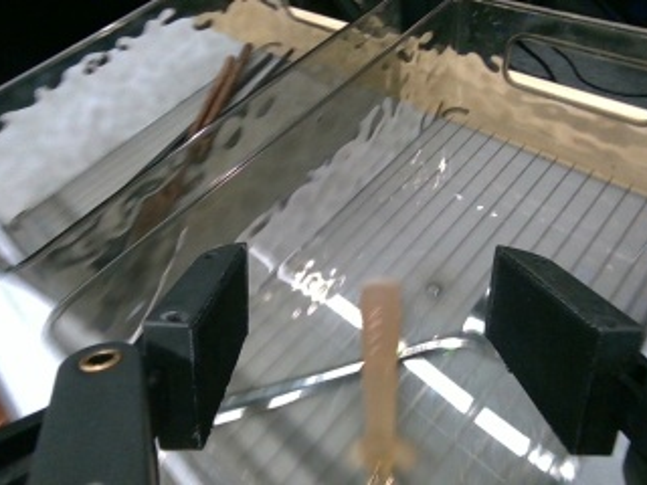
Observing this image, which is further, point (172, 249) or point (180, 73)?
point (180, 73)

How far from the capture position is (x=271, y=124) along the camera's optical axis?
0.235 meters

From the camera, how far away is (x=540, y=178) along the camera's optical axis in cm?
24.8

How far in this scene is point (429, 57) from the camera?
9.94 inches

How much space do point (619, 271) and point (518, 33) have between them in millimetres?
135

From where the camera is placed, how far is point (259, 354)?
21.4cm

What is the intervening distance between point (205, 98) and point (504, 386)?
0.985ft

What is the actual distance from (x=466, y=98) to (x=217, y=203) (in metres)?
0.184

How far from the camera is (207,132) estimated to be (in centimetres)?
20.6

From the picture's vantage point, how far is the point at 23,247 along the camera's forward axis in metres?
0.289

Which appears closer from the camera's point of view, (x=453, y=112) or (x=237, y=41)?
(x=453, y=112)

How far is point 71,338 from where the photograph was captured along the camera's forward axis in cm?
15.7

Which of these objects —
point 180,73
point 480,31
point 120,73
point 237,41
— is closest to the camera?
point 480,31

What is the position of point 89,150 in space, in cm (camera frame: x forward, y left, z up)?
(32.2, 17.2, 6.8)

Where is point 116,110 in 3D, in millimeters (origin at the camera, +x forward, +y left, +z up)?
(323, 153, 98)

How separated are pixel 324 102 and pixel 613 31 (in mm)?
139

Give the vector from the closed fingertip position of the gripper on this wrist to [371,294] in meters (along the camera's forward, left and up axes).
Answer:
(0.110, -0.015, -0.020)

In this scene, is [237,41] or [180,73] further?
[237,41]

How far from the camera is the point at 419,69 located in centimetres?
25.1

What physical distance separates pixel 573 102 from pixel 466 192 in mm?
75

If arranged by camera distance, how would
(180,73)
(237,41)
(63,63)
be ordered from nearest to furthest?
(63,63)
(180,73)
(237,41)

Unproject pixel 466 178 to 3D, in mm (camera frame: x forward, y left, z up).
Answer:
(257, -84, 37)

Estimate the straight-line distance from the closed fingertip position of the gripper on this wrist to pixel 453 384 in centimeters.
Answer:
10.6

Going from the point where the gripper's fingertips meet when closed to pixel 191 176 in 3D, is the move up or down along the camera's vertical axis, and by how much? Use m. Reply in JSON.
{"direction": "up", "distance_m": 0.038}

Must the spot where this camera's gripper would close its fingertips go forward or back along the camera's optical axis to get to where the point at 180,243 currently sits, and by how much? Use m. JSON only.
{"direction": "forward", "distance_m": 0.071}

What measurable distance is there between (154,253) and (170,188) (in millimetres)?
42

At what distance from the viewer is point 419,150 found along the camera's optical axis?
278 mm
